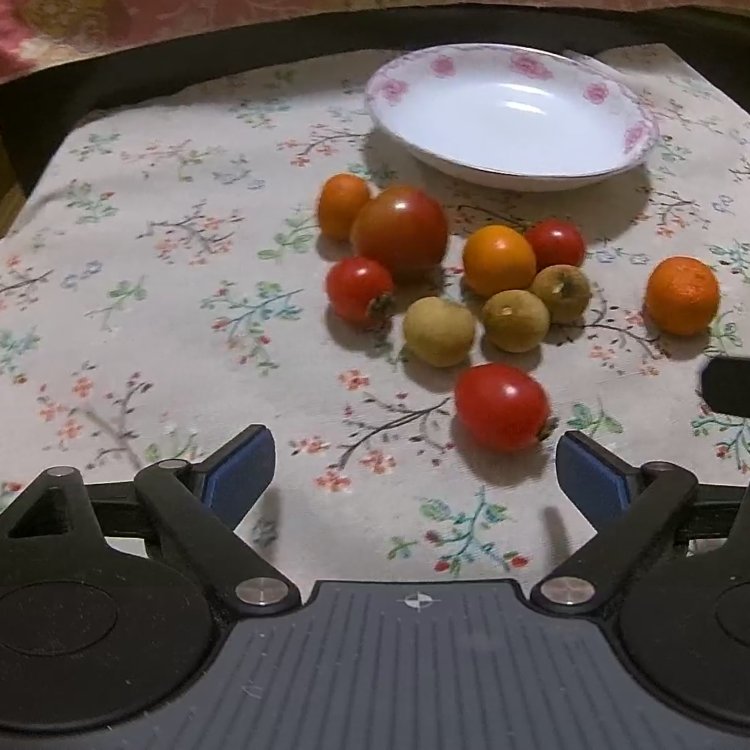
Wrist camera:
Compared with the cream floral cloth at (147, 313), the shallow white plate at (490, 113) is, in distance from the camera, farther.
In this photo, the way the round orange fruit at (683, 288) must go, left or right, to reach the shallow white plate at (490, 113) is left.
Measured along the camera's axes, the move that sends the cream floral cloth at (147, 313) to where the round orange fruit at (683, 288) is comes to 243 millimeters right, 11 millimeters up and 14 millimeters back.
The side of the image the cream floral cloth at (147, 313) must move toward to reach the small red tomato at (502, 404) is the right.
